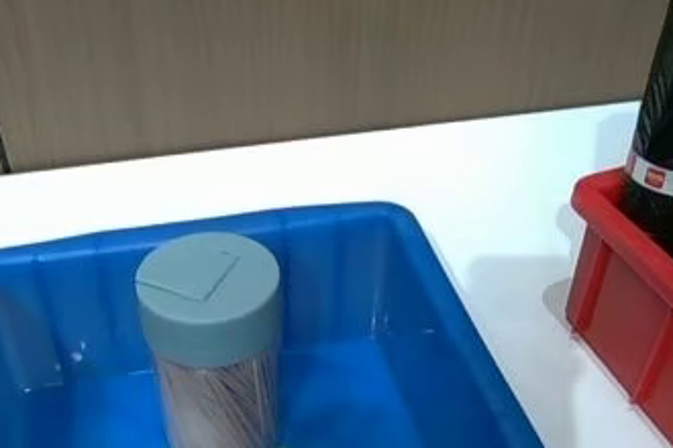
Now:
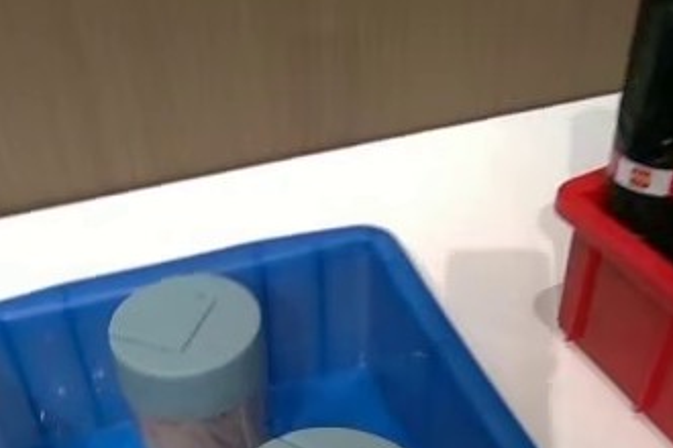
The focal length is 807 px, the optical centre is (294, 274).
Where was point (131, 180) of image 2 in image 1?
[166, 144]
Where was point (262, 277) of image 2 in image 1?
[284, 242]
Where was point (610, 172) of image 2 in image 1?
[627, 170]
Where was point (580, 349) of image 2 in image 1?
[584, 340]
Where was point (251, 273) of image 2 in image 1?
[274, 238]
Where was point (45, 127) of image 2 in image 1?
[89, 86]
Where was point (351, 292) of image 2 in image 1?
[368, 265]
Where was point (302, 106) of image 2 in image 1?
[337, 86]
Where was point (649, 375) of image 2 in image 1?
[646, 368]
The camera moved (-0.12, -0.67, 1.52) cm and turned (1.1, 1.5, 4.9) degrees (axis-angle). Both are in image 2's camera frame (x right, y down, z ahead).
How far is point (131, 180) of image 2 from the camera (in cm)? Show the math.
In image 1: (166, 144)
Lens distortion: small
With the camera's turn undone = (166, 144) rotated by (-1.1, -1.5, -4.9) degrees = (135, 172)
Parallax in y = 172 − 180 = -8 px, too small to triangulate
Depth by eye ≈ 47.9 cm
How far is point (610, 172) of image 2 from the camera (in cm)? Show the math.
In image 1: (627, 170)
Lens distortion: small
With the camera's turn undone = (627, 170) rotated by (-1.1, -1.5, -4.9) degrees = (592, 160)
Parallax in x = 592 − 610 = -18 px
Pixels from centre = 592 − 294 = 298 px
Depth = (focal length × move right − pixels from centre × move ahead) / parallax = (807 × (-0.12) − 298 × 1.52) / (-18) = (-96.84 − 452.96) / (-18) = -549.8 / (-18) = 30.5 cm
